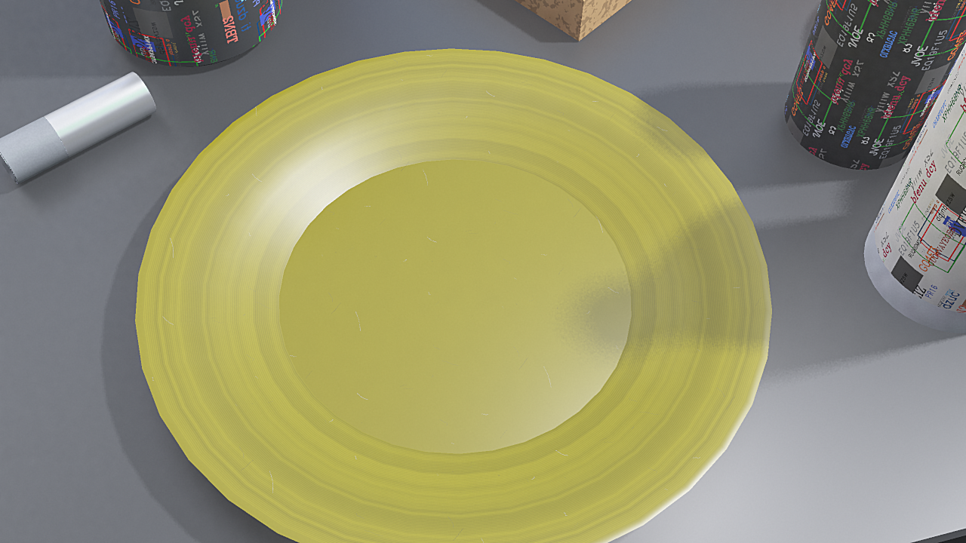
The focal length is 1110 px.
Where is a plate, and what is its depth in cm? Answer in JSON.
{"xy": [453, 305], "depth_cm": 45.9}
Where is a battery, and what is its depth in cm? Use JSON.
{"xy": [75, 127], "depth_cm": 49.2}
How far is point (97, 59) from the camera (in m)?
0.542
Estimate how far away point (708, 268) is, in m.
0.460
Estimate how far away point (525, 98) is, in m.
0.512
